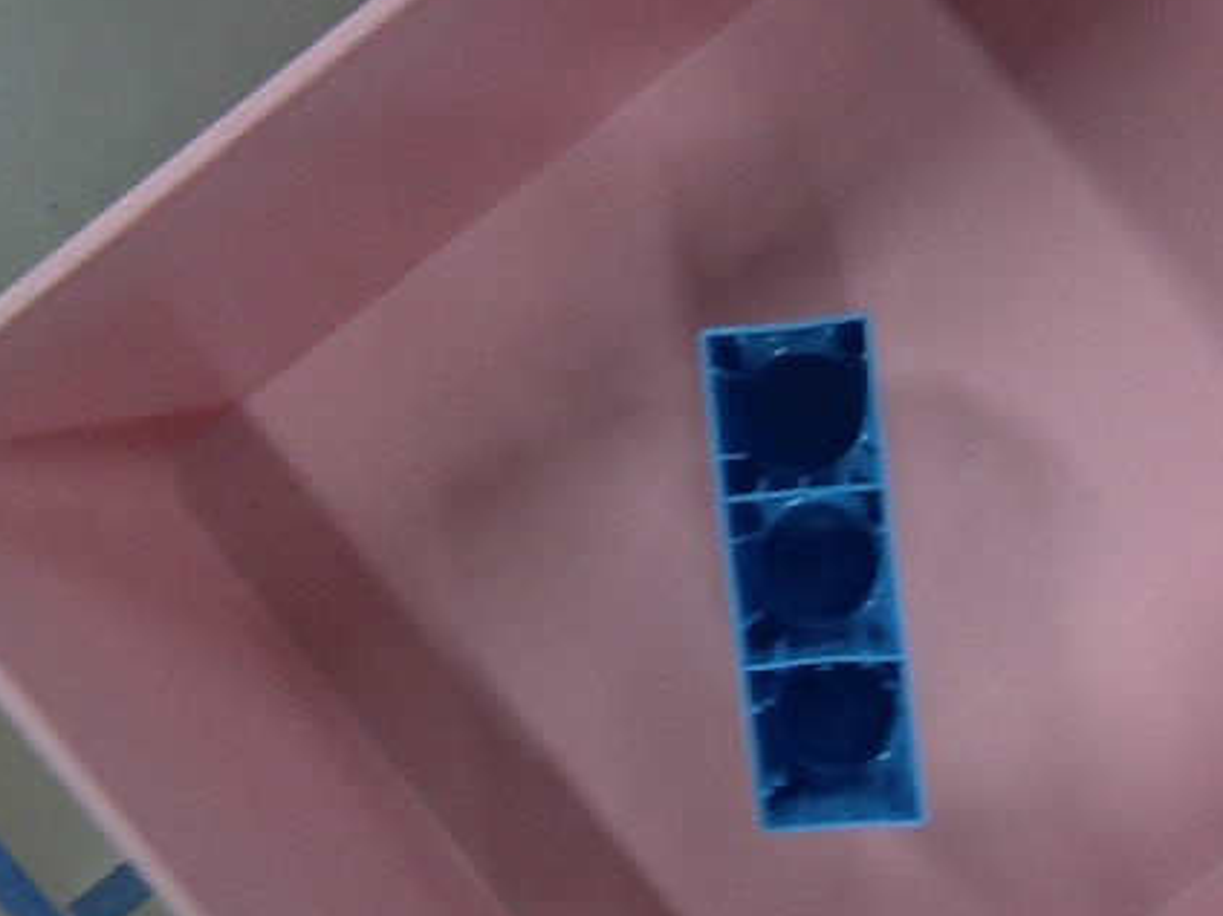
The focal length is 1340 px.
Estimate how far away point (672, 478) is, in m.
0.307
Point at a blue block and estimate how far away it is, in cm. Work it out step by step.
Location: (793, 414)
Edge pixels: (730, 586), (894, 568)
Span in pixels = √((894 - 730)² + (586 - 568)²) = 165 px
True span ≈ 3.4 cm
Depth = focal length × true span / span in pixels = 1340 × 3.4 / 165 = 27.6 cm
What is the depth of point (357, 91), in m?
0.213
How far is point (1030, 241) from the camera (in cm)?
30.3
